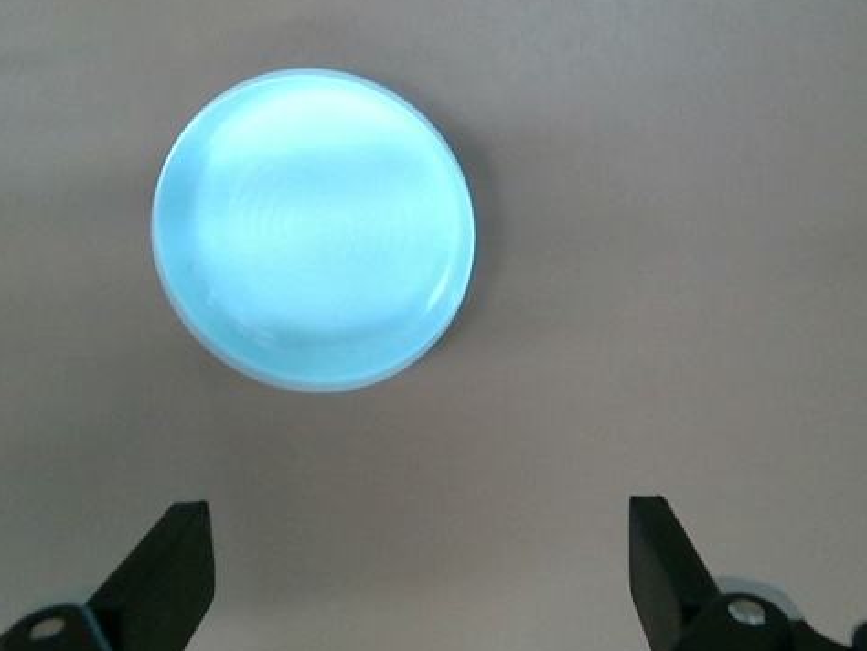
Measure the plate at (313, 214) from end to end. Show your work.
Real size ≈ 19.0 cm
Endpoints: (312, 70), (312, 390)
Size in the image = 390 - 70 = 320 px
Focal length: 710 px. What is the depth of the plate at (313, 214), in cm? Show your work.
Depth = focal length · real size / size in the image = 710 · 19.0 / 320 = 42.2 cm
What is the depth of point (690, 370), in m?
0.436
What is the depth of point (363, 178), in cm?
40.9
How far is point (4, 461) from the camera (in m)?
0.457
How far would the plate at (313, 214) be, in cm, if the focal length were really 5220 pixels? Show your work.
Depth = focal length · real size / size in the image = 5220 · 19.0 / 320 = 309.9 cm
